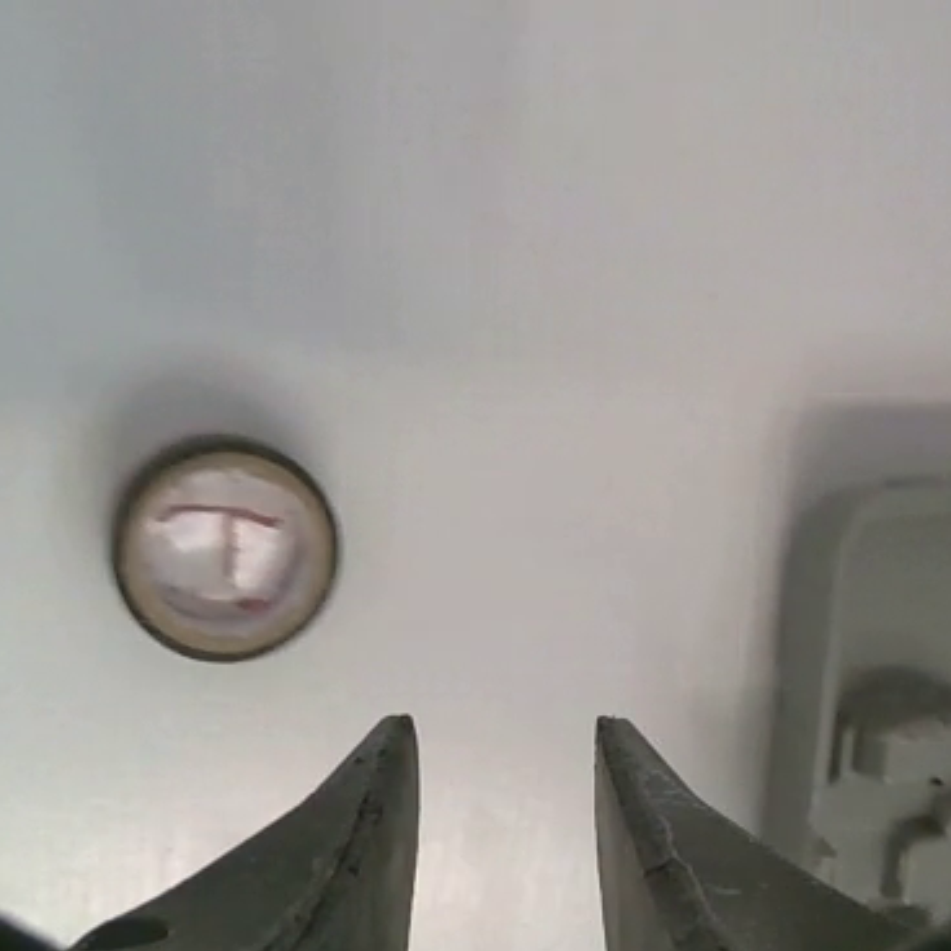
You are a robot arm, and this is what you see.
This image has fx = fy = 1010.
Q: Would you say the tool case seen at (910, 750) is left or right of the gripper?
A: right
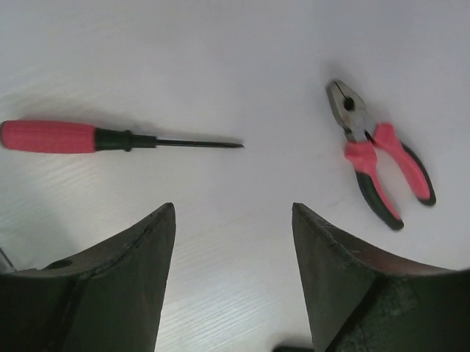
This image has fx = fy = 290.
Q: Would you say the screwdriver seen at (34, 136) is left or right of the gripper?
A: left
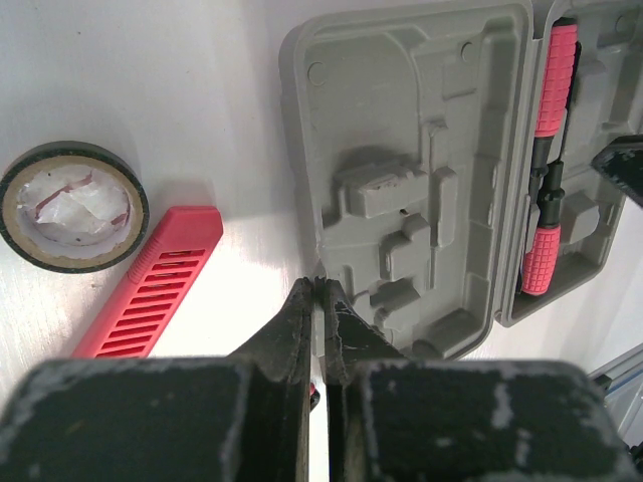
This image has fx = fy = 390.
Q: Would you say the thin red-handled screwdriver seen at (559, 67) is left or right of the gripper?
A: right
